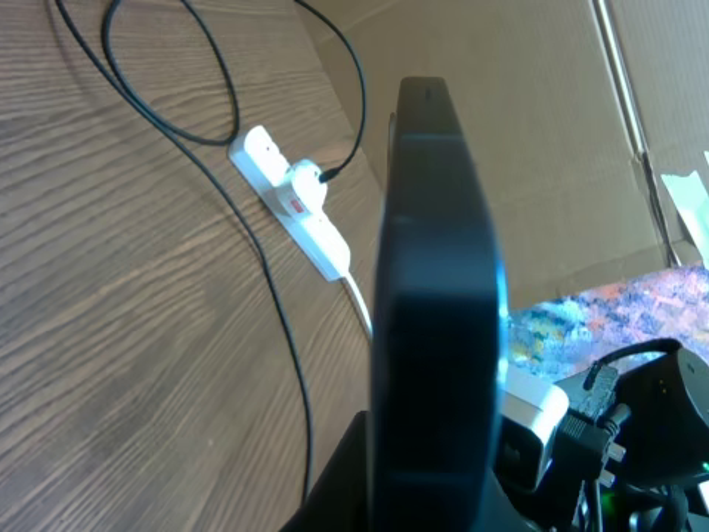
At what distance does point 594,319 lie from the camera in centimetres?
90.1

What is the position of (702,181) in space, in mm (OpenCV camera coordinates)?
(564, -138, 731)

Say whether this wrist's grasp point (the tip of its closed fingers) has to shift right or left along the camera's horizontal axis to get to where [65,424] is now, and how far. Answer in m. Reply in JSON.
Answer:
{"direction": "left", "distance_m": 0.175}

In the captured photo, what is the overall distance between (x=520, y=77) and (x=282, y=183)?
1.524 feet

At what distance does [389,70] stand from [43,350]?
26.98 inches

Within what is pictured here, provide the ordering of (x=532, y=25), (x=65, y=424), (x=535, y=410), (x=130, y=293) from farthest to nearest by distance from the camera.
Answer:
(x=532, y=25) > (x=130, y=293) > (x=65, y=424) > (x=535, y=410)

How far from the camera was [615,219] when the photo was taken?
79.5cm

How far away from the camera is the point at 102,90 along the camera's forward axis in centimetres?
39.6

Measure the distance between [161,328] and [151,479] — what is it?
0.11m

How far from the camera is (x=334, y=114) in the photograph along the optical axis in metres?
0.81

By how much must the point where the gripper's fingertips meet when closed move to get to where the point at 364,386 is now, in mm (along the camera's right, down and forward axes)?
(7, 119, 516)

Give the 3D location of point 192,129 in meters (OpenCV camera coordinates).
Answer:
(-0.156, -0.133, 0.479)

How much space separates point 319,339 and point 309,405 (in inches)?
3.28

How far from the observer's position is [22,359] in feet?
0.93

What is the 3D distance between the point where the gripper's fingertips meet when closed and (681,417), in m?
0.19

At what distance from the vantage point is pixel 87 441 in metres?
0.30

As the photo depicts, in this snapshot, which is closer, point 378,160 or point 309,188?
point 309,188

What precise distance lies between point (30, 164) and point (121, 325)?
119 mm

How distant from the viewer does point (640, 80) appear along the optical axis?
0.70 meters

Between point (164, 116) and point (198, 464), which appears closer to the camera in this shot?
point (198, 464)

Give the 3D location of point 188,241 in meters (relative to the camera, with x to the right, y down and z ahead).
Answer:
(-0.142, -0.021, 0.427)

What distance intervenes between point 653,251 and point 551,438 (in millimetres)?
769

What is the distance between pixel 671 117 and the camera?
709 mm

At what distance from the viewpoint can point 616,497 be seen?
25.7 centimetres

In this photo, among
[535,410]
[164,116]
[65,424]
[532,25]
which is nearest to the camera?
[535,410]

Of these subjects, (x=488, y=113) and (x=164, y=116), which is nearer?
(x=164, y=116)

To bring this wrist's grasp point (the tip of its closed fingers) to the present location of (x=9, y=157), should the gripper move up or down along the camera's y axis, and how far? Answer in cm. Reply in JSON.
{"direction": "up", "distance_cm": 10.2}
